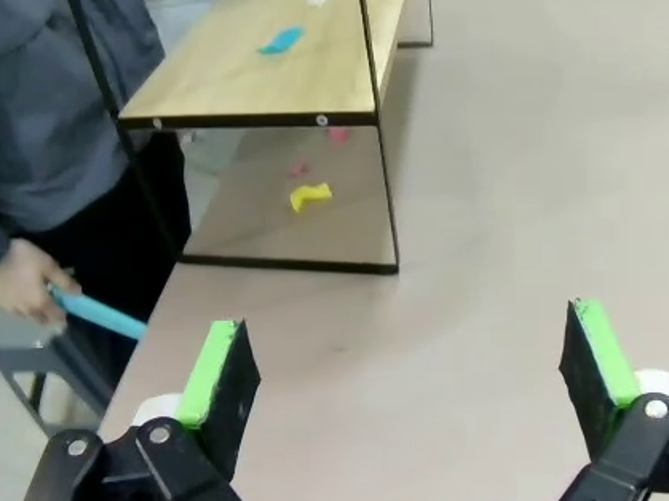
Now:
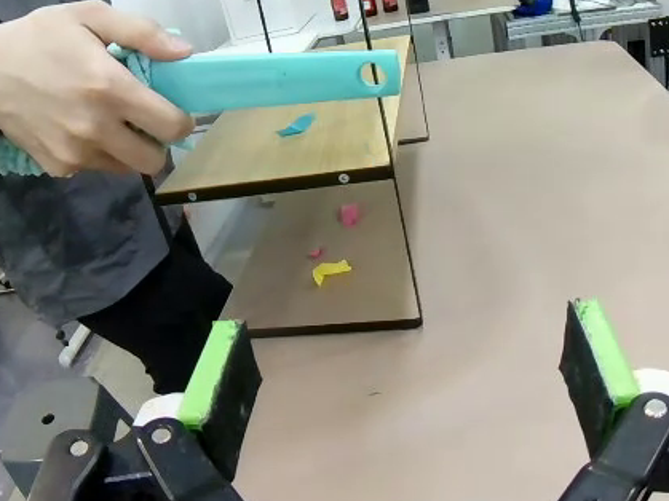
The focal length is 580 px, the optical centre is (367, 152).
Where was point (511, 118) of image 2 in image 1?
[524, 32]
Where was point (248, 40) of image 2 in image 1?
out of view
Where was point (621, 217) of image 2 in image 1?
[627, 172]
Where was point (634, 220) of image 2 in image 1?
[640, 178]
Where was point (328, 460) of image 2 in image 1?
[283, 419]
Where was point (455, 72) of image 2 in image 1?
out of view
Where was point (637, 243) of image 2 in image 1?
[640, 206]
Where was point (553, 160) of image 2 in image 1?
[563, 89]
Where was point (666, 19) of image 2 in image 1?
out of view
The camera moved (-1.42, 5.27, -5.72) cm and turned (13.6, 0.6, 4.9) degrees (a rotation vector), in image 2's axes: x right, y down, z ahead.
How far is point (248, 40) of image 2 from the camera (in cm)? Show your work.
In image 1: out of view, so can't triangulate
Depth ≈ 226.4 cm
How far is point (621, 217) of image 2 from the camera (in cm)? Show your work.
In image 1: (627, 172)
Lens distortion: too large to triangulate
Depth ≈ 57.3 cm
